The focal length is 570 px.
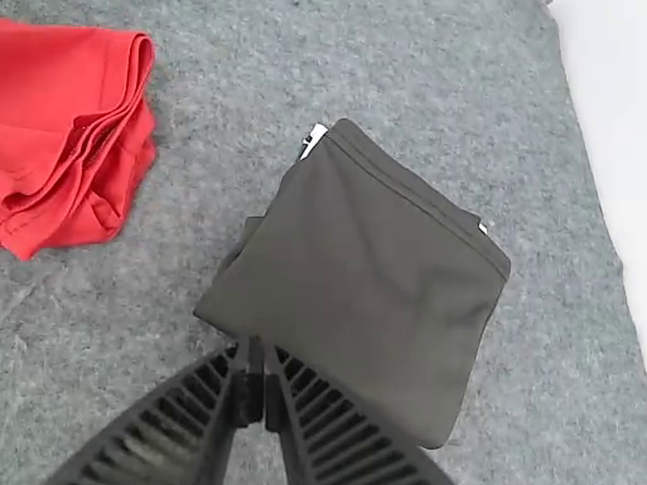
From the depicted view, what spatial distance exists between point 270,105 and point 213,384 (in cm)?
31.6

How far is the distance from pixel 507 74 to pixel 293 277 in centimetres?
35.6

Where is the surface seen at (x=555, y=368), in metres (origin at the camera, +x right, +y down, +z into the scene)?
(0.179, 0.098, 0.445)

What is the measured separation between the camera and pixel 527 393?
0.423 metres

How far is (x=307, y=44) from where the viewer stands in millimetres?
446

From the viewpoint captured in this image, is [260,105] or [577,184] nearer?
[260,105]

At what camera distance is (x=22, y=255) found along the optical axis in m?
0.263

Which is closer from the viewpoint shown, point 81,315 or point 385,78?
point 81,315

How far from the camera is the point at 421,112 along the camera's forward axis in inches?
18.89

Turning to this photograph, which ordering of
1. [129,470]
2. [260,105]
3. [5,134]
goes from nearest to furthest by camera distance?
[129,470]
[5,134]
[260,105]

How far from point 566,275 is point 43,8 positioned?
0.439 metres

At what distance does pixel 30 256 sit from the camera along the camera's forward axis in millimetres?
266

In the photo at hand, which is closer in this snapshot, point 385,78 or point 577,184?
point 385,78

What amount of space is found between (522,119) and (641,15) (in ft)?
0.450

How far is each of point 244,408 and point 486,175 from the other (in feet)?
1.335

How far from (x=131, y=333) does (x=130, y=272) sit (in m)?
0.035

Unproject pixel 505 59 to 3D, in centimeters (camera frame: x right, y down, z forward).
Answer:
(17.5, -17.7, 56.5)

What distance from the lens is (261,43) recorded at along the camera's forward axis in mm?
425

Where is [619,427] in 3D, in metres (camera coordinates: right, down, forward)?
(0.234, 0.147, 0.454)

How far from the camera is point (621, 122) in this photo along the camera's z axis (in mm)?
545

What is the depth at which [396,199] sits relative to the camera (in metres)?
0.363

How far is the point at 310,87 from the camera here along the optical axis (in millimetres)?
432

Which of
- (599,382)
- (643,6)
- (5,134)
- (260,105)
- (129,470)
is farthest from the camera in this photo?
(643,6)
